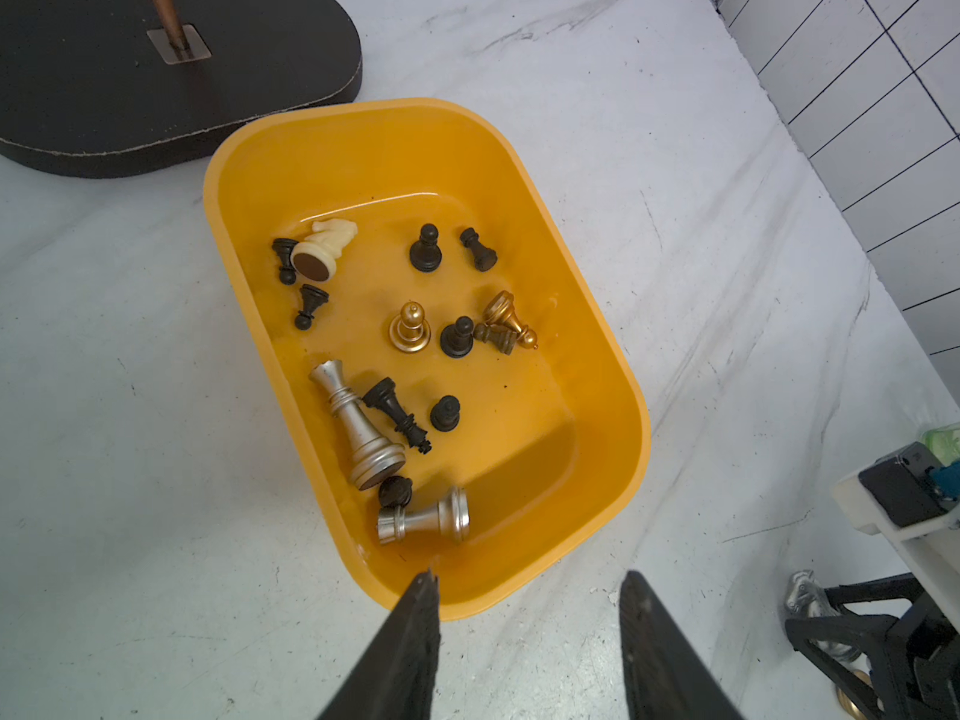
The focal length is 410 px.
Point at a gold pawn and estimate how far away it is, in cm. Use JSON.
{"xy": [410, 332], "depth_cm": 24.1}
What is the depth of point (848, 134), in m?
0.491
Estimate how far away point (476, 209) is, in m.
0.287
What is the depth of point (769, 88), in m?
0.540
